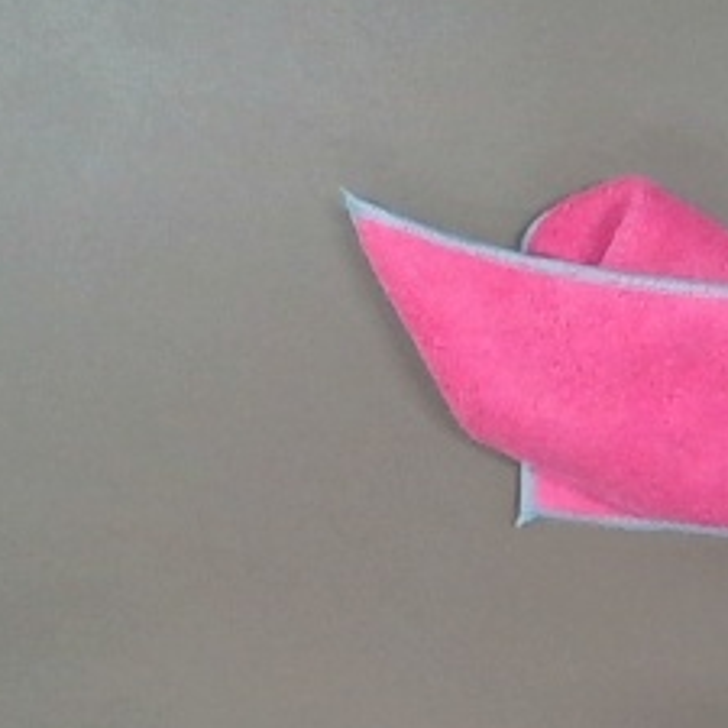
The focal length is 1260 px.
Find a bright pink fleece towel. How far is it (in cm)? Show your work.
Location: (642, 360)
Edges: (601, 186), (601, 519)
Size in pixels = 519 - 186 = 333 px
True size ≈ 13.6 cm
Distance = focal length · true size / size in pixels = 1260 · 13.6 / 333 = 51.5 cm
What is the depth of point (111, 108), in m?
0.502
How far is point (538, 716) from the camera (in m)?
0.556
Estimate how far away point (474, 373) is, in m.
0.503
